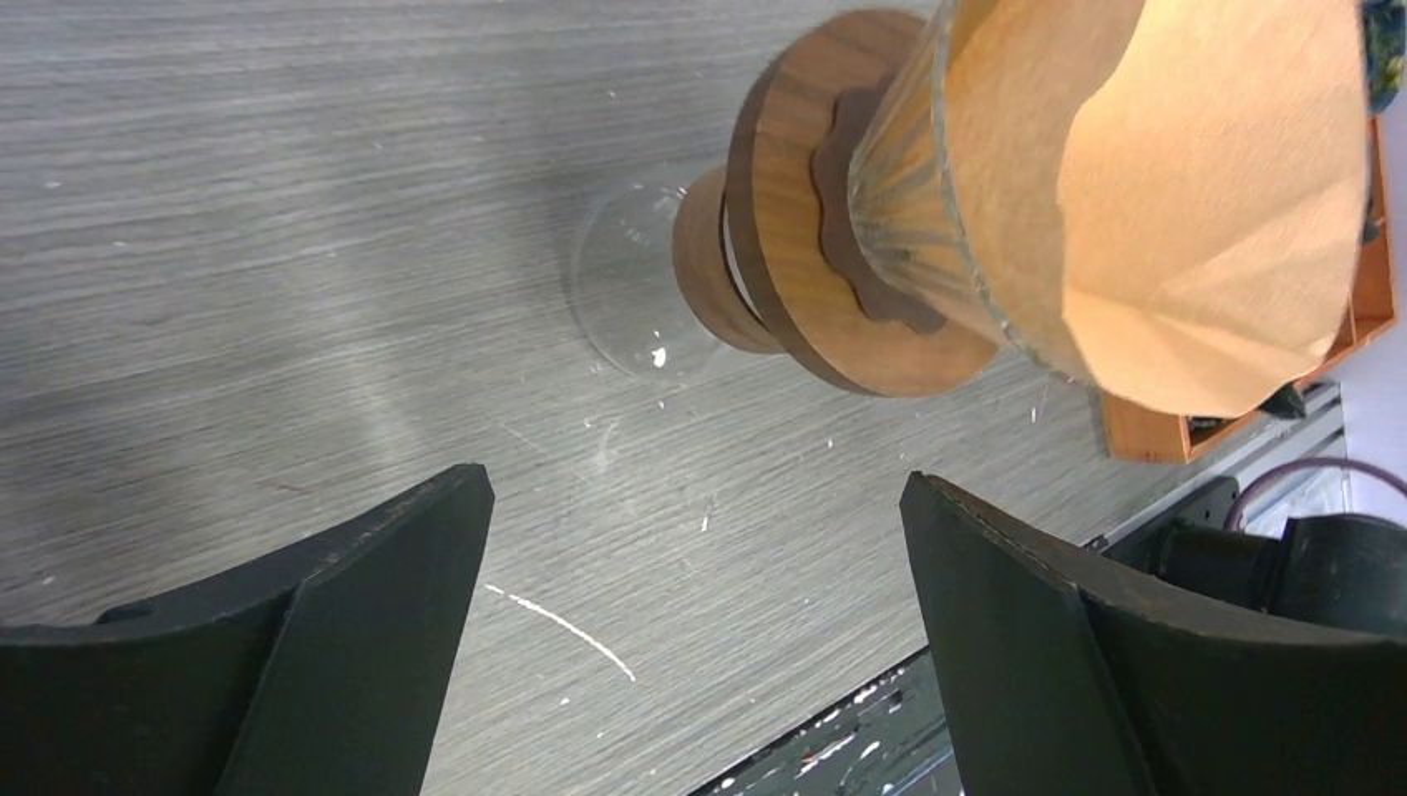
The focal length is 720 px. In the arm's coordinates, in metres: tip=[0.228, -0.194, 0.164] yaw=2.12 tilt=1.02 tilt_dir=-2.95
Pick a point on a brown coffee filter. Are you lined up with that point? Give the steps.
Brown coffee filter: pixel (1188, 181)
Spot straight below the gripper: (504, 465)
Gap right in the picture ≈ 0.081 m
Gap up in the picture ≈ 0.062 m
Picture right, in the arm's axes = (cos(yaw), sin(yaw)) = (cos(2.12), sin(2.12)) = (-0.522, 0.853)
Picture up, in the arm's axes = (-sin(yaw), cos(yaw)) = (-0.853, -0.522)
Move = gap right × picture right + gap up × picture up = 0.081 × (-0.522, 0.853) + 0.062 × (-0.853, -0.522) = (-0.095, 0.037) m
Target = tip + move = (0.228, -0.194) + (-0.095, 0.037) = (0.133, -0.157) m
Length of the move = √((-0.095)² + 0.037²) = 0.102 m
Lined up (within 0.02 m)? 0.102 ≥ 0.02, so no
